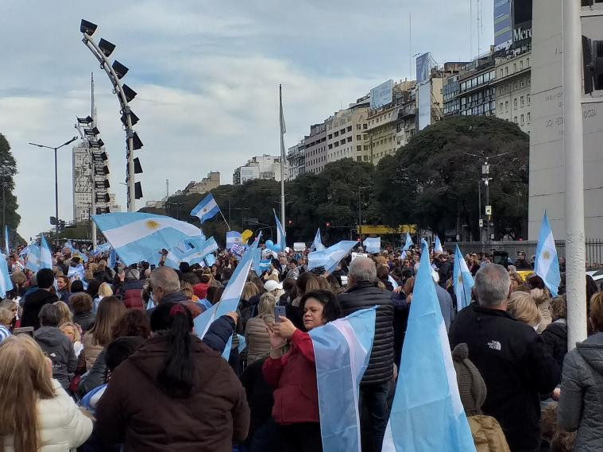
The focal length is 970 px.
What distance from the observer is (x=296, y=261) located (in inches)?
1021

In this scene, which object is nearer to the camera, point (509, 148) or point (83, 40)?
point (83, 40)

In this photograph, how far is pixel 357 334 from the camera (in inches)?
222

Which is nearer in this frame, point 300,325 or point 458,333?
point 458,333

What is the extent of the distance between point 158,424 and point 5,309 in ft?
13.3

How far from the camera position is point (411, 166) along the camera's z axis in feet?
230

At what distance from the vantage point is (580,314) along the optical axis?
6561 mm

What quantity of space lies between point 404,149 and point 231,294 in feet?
217

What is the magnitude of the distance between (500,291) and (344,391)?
3.91 ft

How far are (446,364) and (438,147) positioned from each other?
6542 cm

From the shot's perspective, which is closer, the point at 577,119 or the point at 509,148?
the point at 577,119

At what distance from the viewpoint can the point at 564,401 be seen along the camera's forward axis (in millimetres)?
5086

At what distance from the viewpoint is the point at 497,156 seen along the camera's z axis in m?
58.7

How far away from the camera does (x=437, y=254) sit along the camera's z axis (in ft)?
92.1

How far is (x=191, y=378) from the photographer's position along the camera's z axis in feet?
13.8

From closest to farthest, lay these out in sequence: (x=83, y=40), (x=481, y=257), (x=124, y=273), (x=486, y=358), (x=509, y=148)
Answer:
(x=486, y=358), (x=124, y=273), (x=83, y=40), (x=481, y=257), (x=509, y=148)

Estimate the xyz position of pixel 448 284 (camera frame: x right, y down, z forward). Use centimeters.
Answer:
(264, 106, 1753)

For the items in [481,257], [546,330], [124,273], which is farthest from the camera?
[481,257]

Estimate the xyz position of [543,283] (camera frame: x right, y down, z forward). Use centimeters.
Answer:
(309, 73, 1253)

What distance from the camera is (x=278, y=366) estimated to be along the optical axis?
5639 mm

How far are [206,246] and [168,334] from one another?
15.0 meters

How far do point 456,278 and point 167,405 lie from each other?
997 cm

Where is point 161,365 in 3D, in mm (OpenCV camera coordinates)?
(-611, 607, 4231)
